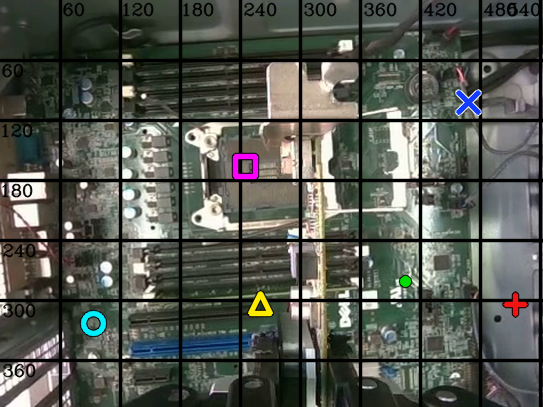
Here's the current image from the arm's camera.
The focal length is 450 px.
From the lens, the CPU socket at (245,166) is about 30.9 centimetres away.
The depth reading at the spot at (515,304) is 33.0 centimetres.
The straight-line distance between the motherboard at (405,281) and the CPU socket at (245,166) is 13.8 centimetres.
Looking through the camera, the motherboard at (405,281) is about 31.4 centimetres away.
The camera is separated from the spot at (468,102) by 29.1 centimetres.
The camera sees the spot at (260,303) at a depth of 31.2 centimetres.
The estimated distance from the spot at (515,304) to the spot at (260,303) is 19.2 centimetres.
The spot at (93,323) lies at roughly 31.3 centimetres from the camera.
